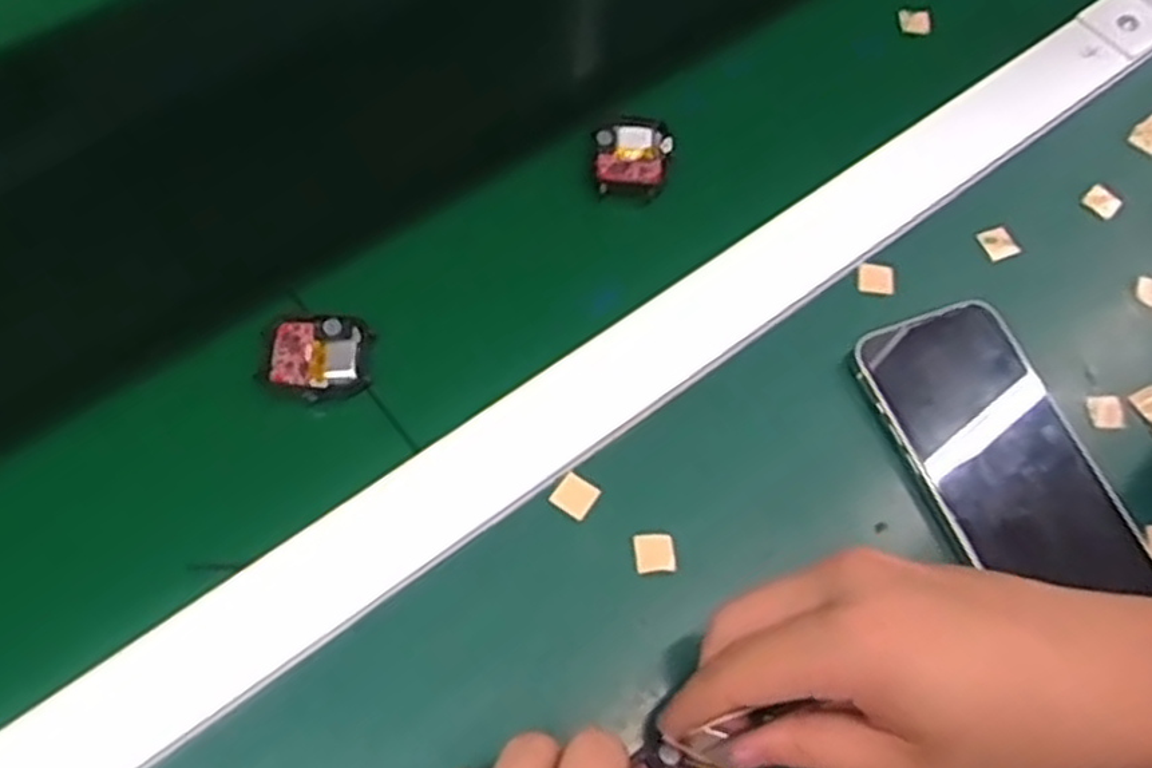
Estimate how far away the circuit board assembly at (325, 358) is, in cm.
39.3
